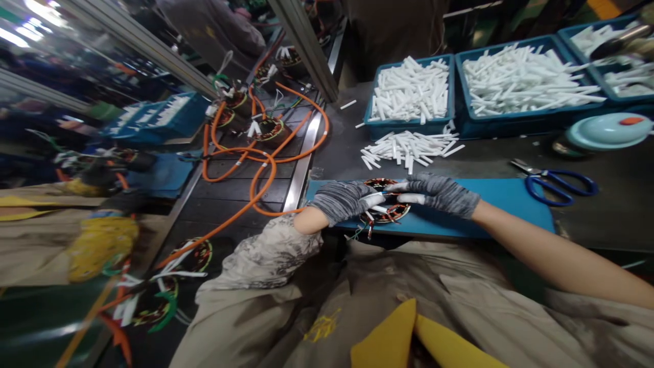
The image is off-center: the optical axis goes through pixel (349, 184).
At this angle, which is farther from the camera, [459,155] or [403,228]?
[459,155]

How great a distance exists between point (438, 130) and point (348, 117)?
0.307 metres

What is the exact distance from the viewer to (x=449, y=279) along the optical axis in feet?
0.824

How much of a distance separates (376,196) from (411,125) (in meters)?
0.240

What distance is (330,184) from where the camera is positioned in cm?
26.8

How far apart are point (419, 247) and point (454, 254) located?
0.080 meters

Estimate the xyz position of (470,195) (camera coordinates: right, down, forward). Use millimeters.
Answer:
(177, 22, 234)

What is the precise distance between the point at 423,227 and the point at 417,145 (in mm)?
251

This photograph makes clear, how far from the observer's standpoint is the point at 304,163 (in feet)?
1.666

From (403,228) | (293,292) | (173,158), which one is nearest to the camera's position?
(293,292)

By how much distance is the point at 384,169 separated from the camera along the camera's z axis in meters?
0.424

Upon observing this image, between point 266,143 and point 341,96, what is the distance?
0.359 meters

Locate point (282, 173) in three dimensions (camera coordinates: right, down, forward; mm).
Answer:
(-219, -49, 522)

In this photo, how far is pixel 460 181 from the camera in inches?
14.35

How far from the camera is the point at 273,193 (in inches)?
19.70

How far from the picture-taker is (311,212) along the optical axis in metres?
0.237

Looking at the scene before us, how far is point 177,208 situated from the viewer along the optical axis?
23.51 inches

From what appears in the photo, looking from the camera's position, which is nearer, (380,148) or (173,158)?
(380,148)

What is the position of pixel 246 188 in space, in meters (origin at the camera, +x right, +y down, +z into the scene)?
(-0.365, 0.020, 0.563)

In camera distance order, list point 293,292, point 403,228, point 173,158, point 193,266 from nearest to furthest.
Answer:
point 293,292 → point 403,228 → point 193,266 → point 173,158

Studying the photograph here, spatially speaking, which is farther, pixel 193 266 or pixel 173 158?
pixel 173 158

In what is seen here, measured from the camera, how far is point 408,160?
39.7cm

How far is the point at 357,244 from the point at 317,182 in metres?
0.290
